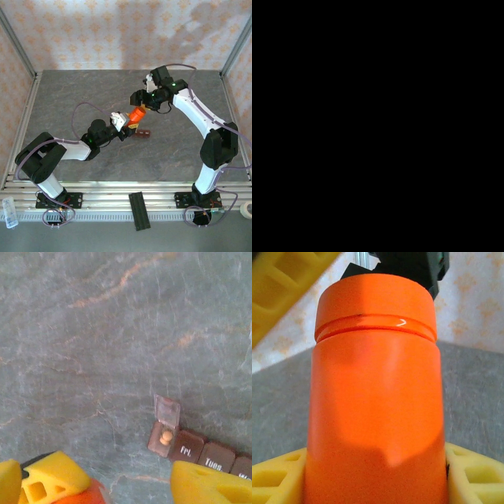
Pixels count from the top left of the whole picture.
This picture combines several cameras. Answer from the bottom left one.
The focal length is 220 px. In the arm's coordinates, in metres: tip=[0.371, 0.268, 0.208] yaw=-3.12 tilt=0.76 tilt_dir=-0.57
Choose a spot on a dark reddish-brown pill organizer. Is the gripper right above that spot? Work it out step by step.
Dark reddish-brown pill organizer: pixel (210, 457)
Spot straight below the gripper: (203, 411)
Offset right in the image ≈ 0.012 m
Offset up in the image ≈ -0.041 m
Image right, in the arm's axes = (cos(yaw), sin(yaw)) = (cos(-3.12), sin(-3.12)) = (-1.000, -0.022)
Image up, in the arm's axes = (-sin(yaw), cos(yaw)) = (0.022, -1.000)
Move = offset right · image right + offset up · image up = 0.012 · (-1.000, -0.022) + (-0.041) · (0.022, -1.000) = (-0.013, 0.041) m
New position = tip + move = (0.371, 0.268) + (-0.013, 0.041) = (0.358, 0.309) m
Distance to move = √((-0.013)² + 0.041²) = 0.043 m
Lined up (within 0.02 m)? 0.043 ≥ 0.02, so no
